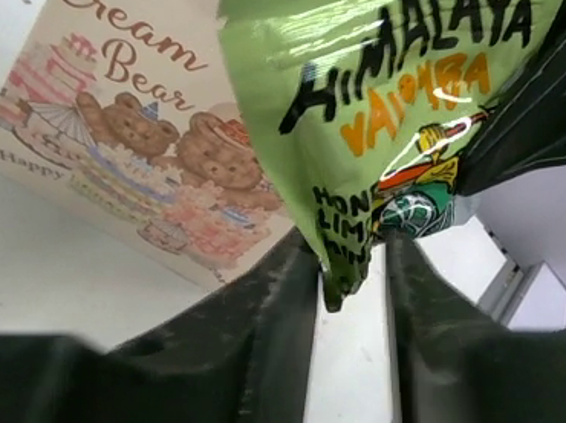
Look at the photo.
How far the fingers are from the beige bag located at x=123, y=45 (mm)? Reply in plain English.
Answer: 233 mm from the fingertips.
How far is the fingertip position from the packet (mm)? Reply in plain English.
Answer: About 49 mm from the packet.
